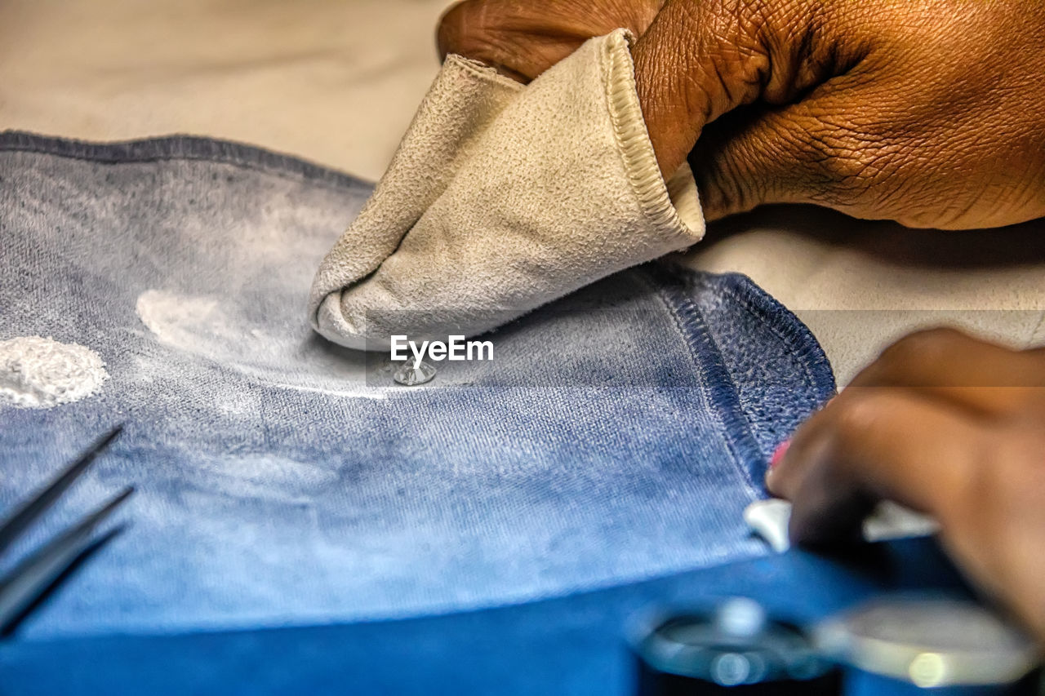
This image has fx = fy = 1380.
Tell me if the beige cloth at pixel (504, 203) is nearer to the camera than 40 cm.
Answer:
Yes
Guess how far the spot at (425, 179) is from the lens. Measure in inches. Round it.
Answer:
13 in
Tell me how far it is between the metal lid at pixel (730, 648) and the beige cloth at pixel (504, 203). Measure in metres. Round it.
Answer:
0.13 m
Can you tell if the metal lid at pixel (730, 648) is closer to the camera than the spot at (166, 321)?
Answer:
Yes
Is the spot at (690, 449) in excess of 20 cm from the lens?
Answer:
Yes
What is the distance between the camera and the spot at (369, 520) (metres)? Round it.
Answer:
0.27 m
